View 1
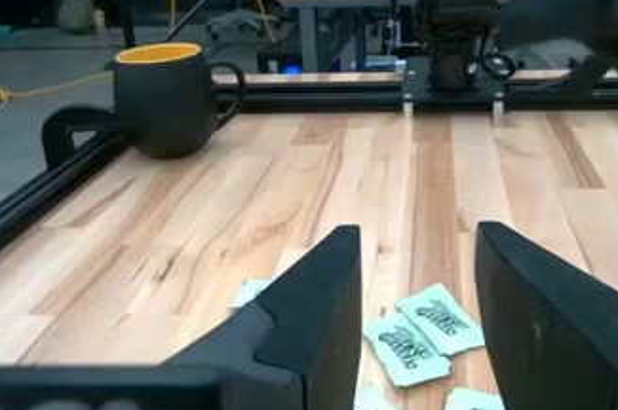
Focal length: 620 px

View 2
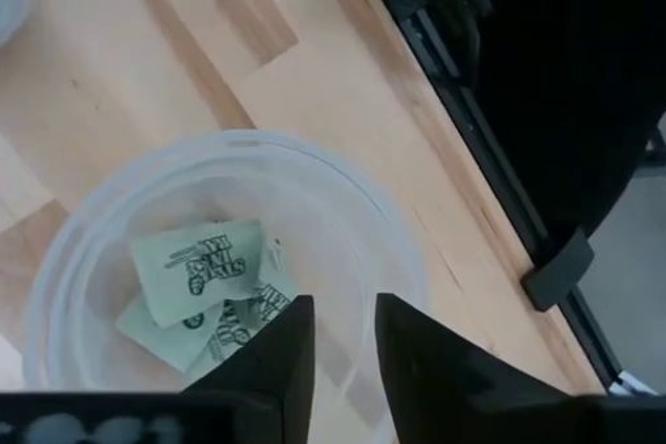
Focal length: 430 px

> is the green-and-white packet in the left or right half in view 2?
left
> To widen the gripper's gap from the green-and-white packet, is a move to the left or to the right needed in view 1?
left
